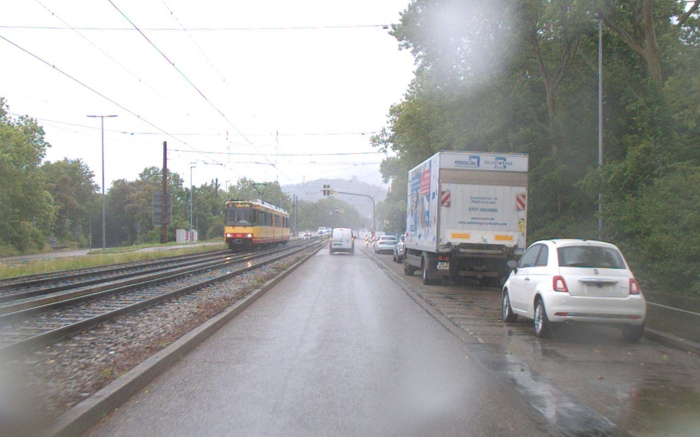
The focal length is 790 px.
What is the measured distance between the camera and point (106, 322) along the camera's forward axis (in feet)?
39.9

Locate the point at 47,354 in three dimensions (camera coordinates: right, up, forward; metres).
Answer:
(-3.57, -1.54, 9.30)

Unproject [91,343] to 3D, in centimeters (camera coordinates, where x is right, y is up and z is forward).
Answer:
(-331, -153, 1011)

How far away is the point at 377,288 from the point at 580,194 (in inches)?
514

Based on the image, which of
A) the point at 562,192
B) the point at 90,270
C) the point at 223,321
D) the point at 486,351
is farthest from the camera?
the point at 562,192

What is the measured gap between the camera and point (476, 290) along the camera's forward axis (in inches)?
890

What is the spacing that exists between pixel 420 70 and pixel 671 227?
30934 mm

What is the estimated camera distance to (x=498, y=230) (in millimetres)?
22333

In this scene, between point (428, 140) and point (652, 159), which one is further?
point (428, 140)

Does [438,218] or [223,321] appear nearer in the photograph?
[223,321]

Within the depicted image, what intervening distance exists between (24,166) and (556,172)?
4718cm

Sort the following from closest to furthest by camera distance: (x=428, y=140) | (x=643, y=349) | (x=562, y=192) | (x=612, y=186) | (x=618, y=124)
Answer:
(x=643, y=349) < (x=612, y=186) < (x=562, y=192) < (x=618, y=124) < (x=428, y=140)

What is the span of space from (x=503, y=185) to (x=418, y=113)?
119 feet

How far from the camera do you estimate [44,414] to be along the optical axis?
596cm

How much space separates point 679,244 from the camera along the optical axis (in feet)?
62.2

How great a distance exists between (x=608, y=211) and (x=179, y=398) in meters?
18.9

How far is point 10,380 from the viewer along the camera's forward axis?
7704mm

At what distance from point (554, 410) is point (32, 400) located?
804 centimetres

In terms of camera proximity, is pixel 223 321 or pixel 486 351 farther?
pixel 486 351

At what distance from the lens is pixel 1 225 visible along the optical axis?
72468 millimetres

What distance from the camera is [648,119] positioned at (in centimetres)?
2262

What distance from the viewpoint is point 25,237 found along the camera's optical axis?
76.8 m

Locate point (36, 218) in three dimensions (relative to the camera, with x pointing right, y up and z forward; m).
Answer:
(-30.62, 0.04, 77.01)
